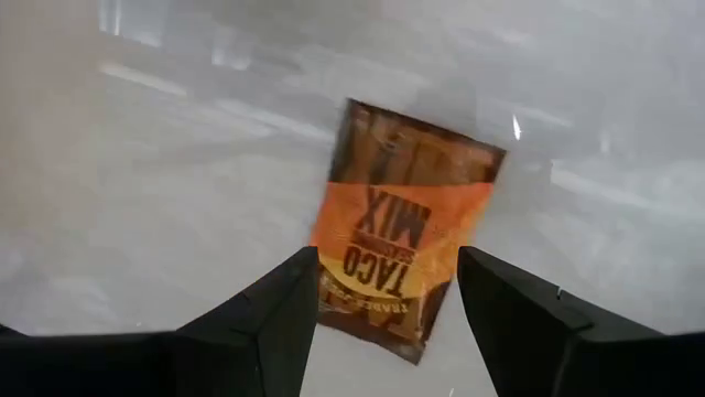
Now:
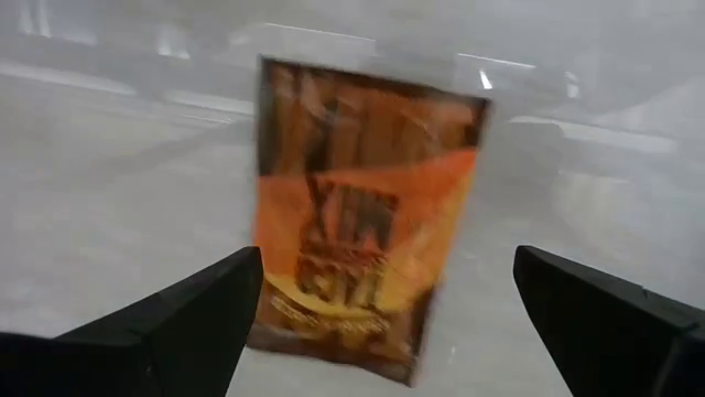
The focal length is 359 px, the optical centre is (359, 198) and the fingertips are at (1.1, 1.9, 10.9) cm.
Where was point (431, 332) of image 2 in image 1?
[439, 322]
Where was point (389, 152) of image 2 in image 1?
[430, 177]
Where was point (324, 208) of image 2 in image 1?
[375, 211]
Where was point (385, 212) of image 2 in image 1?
[419, 221]
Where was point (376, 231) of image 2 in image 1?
[410, 233]
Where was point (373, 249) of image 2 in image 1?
[407, 247]
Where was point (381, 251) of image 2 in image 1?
[412, 250]
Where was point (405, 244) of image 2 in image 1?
[431, 247]
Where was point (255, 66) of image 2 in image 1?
[342, 104]
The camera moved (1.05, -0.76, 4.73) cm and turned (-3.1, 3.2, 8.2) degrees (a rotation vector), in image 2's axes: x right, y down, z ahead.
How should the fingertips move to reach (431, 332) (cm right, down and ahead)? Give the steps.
Same point in image 1: (439, 322)
Lens distortion: small
With the camera's turn undone = (439, 322) rotated by (3.1, -3.2, -8.2) degrees = (432, 289)
Parallax in y = 289 - 332 = -43 px
Pixels from centre = 289 - 198 = 91 px
Depth = (focal length * move down - pixels from centre * move ahead) / parallax = (359 * (-0.76) - 91 * 4.73) / (-43) = (-272.84 - 430.43) / (-43) = -703.27 / (-43) = 16.4 cm
Right of the camera = (x - centre x) * depth / focal length = (431 - 359) * 16.4 / 359 = 3.3 cm
Down from the camera = (y - centre y) * depth / focal length = (332 - 198) * 16.4 / 359 = 6.1 cm
Offset = (right, down, depth) - fingertips = (3.3, 6.1, 16.4) - (1.1, 1.9, 10.9) = (2.2, 4.2, 5.5) cm
Between the fingers? no
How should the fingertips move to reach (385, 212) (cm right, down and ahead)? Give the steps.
Same point in image 1: (419, 221)
Lens distortion: small, but the shift is too small to rely on once the turn is undone
Depth: about 13.8 cm
Right of the camera = (x - centre x) * depth / focal length = (385 - 359) * 13.8 / 359 = 1.0 cm
Down from the camera = (y - centre y) * depth / focal length = (212 - 198) * 13.8 / 359 = 0.5 cm
Offset = (right, down, depth) - fingertips = (1.0, 0.5, 13.8) - (1.1, 1.9, 10.9) = (-0.1, -1.4, 2.9) cm
Between the fingers? no
